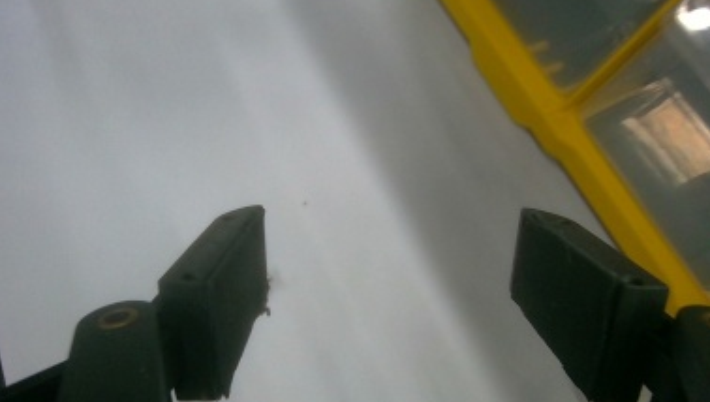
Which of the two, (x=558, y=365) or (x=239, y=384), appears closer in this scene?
(x=239, y=384)

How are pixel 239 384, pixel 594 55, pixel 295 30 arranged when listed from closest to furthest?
pixel 239 384, pixel 594 55, pixel 295 30

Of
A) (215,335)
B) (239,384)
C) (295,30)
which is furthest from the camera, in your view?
(295,30)

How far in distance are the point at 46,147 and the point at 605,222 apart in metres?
0.280

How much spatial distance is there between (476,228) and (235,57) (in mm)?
160

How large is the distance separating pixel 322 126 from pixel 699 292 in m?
0.196

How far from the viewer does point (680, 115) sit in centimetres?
17.2

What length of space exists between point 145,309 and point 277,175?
14.4cm

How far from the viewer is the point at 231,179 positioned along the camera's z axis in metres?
0.202

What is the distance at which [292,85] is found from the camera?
22.5 centimetres

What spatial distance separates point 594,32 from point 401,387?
184 millimetres

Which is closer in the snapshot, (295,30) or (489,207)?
(489,207)

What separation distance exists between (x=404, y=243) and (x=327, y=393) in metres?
0.077

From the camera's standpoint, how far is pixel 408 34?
0.248m

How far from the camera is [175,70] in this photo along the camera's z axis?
0.716 ft

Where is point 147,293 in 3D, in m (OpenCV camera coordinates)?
(-0.092, 0.041, 0.179)

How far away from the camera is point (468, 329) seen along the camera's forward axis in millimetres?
193

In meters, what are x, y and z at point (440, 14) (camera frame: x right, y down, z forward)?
(0.053, -0.117, 0.256)

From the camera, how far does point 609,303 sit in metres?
0.069

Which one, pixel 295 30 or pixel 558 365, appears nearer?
pixel 558 365

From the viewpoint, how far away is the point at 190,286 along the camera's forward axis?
2.59 inches

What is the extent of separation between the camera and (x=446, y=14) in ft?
0.843

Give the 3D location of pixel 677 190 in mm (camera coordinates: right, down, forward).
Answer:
(145, -5, 184)
